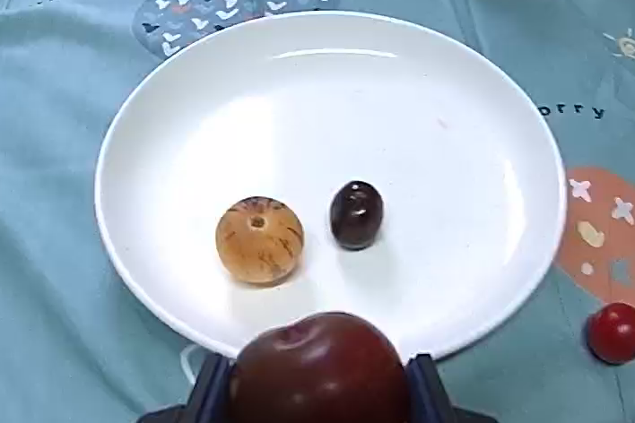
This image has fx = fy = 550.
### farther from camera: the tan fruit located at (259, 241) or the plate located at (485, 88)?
That's the plate.

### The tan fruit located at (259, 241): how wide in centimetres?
Somewhere near 4.1 centimeters.

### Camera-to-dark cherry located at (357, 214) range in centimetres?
The dark cherry located at (357, 214) sits about 26.8 centimeters away.

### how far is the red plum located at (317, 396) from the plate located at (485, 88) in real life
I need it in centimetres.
The distance is about 27.8 centimeters.

